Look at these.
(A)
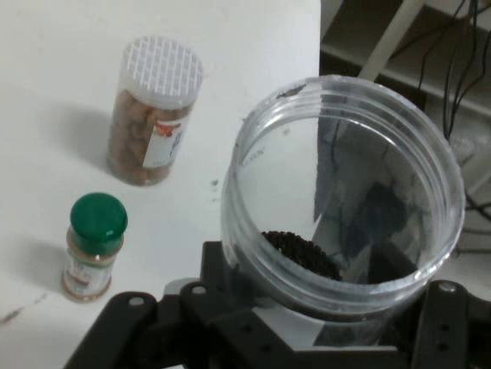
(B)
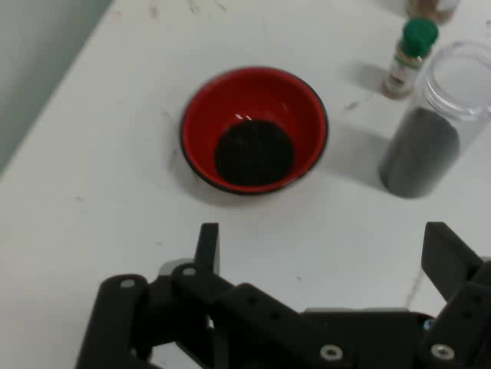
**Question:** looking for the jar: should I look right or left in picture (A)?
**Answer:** left

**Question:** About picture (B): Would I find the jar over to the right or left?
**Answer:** right

